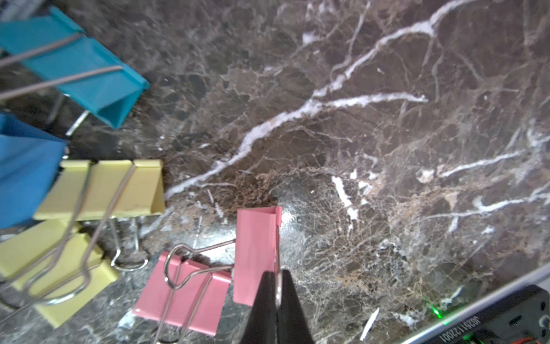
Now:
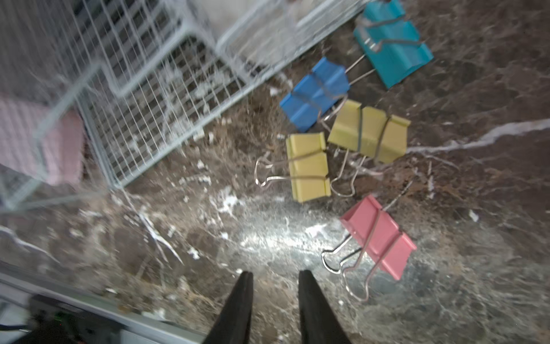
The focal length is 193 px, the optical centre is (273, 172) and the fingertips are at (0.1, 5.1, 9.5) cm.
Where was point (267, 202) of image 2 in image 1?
[46, 324]
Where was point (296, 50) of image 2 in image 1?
out of view
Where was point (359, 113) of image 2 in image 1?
[88, 176]
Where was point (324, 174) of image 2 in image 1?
[99, 256]
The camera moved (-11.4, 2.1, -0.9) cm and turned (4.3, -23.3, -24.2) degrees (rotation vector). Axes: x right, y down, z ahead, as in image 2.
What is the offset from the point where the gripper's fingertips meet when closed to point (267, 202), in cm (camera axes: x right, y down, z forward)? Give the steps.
In image 1: (46, 324)
Lens distortion: small
Corrected for the turn = (46, 324) rotated by (-4.3, 23.3, 24.2) degrees = (143, 230)
Shift in x = 143 - 267 = -124 px
Pixels from centre = 143 - 273 = -130 px
Depth = (focal length * move right - pixels from centre * move ahead) / shift = (193 * (-11.4) - (-130) * (-0.9)) / (-124) = (-2200.2 - 117) / (-124) = -2317.2 / (-124) = 18.7 cm
Right of the camera ~ -0.5 cm
Down from the camera ~ 2.7 cm
From the fingertips = (right, down, depth) - fingertips = (-0.5, 2.7, 18.7) - (0.1, 5.1, 9.5) = (-0.6, -2.4, 9.2) cm
Between the fingers? no
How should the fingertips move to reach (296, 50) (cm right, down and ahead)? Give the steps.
In image 1: out of view, so can't triangulate
Depth ~ 15.8 cm
Right of the camera ~ 1.9 cm
Down from the camera ~ -9.4 cm
From the fingertips = (right, down, depth) - fingertips = (1.9, -9.4, 15.8) - (0.1, 5.1, 9.5) = (1.8, -14.5, 6.3) cm
Between the fingers? no
